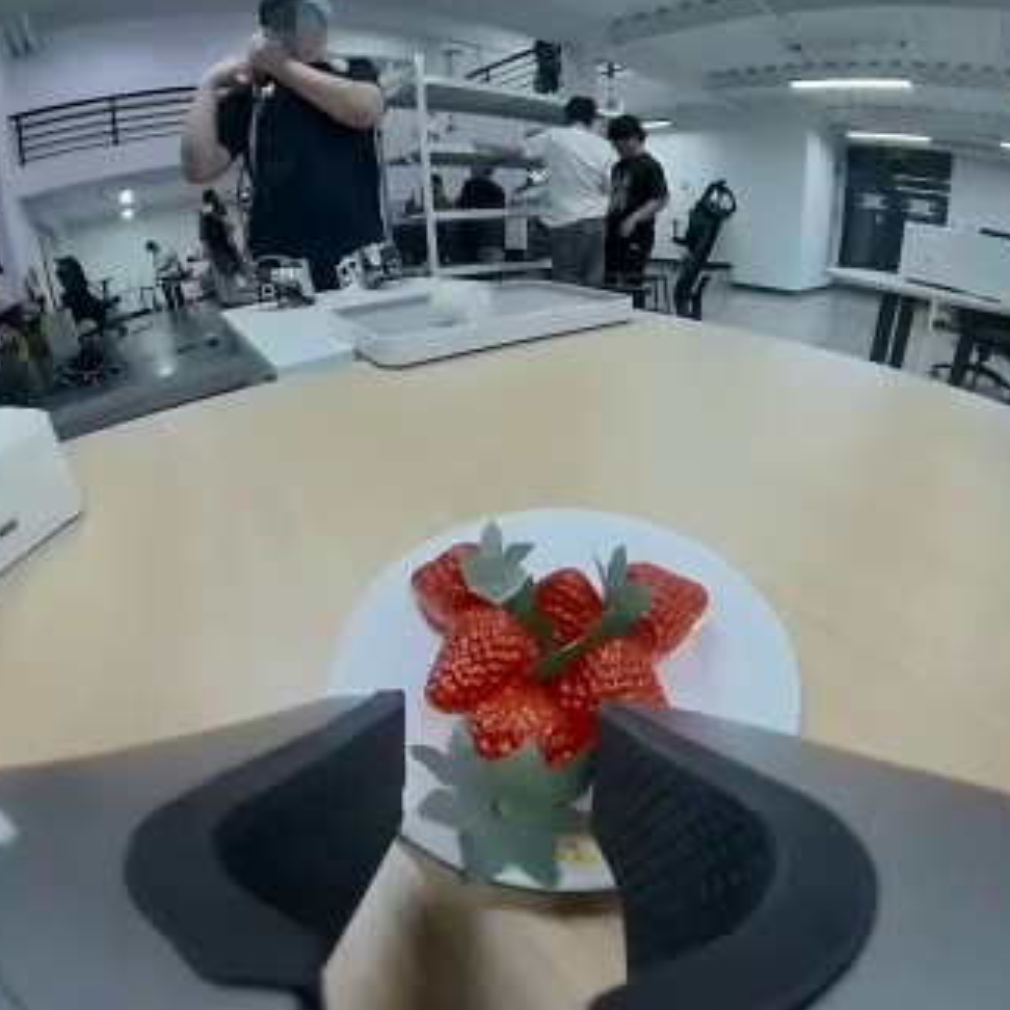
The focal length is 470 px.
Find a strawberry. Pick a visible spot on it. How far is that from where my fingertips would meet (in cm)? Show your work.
Where the fingertips would meet: at (475, 690), depth ~ 10.7 cm
Strawberry: at (490, 643), depth ~ 12.5 cm
Forward = object depth - fingertip depth = 12.5 - 10.7 = 1.8 cm
Right of the fingertips ~ 0.3 cm
Down from the fingertips ~ -0.5 cm
Distance = sqrt(forward**2 + right**2 + down**2) = sqrt(1.8**2 + 0.3**2 + (-0.5)**2) = 1.9 cm
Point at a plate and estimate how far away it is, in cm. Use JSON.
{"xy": [734, 671], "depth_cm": 13.3}
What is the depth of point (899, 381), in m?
0.402
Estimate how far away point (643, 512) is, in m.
0.234
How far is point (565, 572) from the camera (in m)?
0.143
